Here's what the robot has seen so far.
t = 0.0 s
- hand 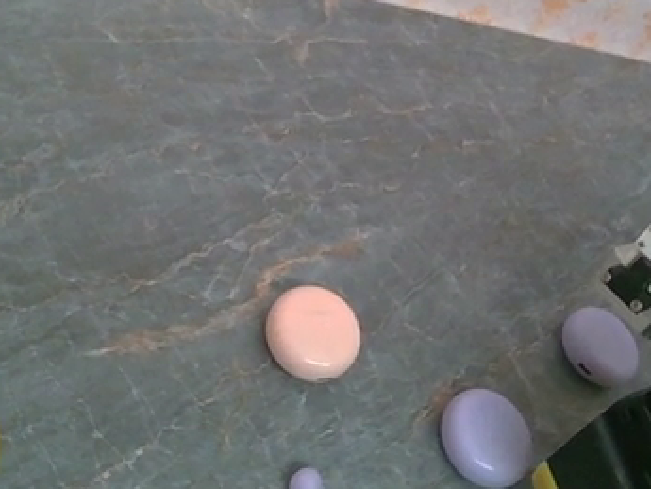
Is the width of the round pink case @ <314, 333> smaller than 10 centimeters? yep
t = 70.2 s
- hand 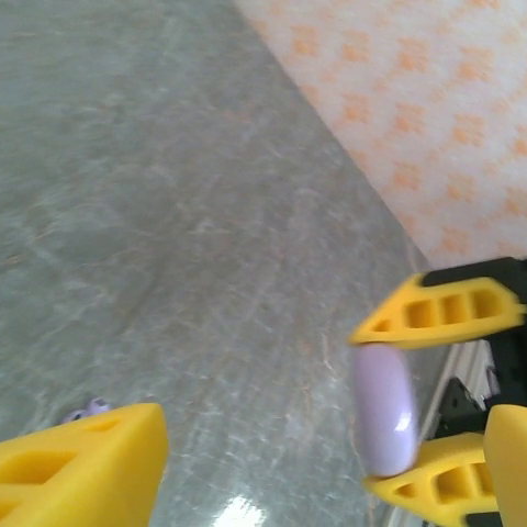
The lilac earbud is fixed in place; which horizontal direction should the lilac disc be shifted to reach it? left
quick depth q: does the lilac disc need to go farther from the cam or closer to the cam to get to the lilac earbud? farther
